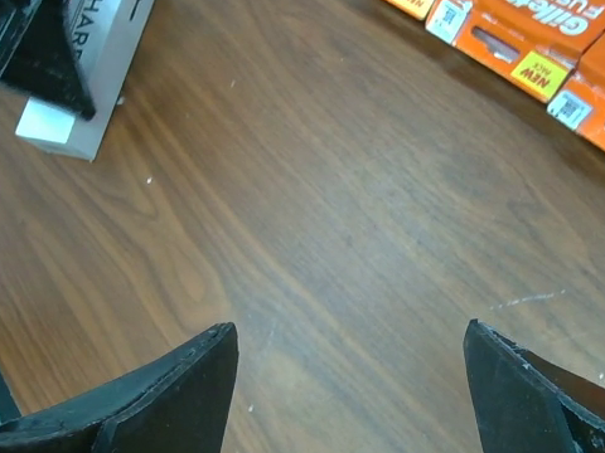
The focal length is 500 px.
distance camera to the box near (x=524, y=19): 11.2 in
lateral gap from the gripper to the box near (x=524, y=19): right: 3.9 in
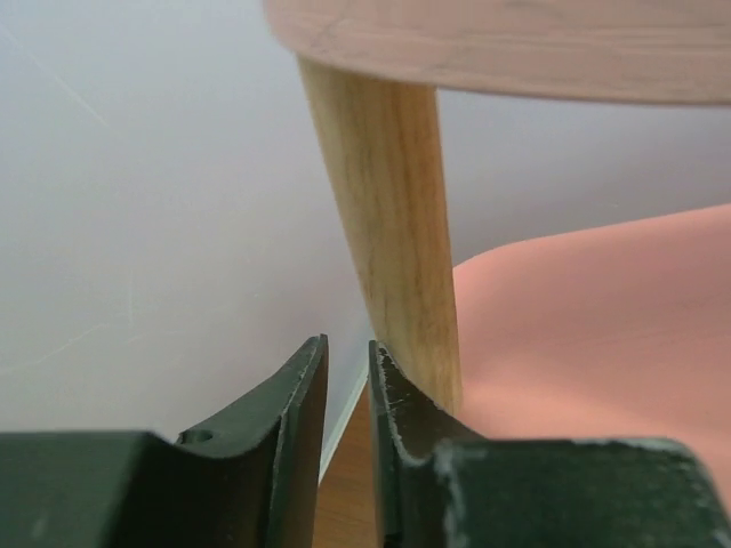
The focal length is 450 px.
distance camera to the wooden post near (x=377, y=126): 3.7 in
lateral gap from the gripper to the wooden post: right: 0.4 in
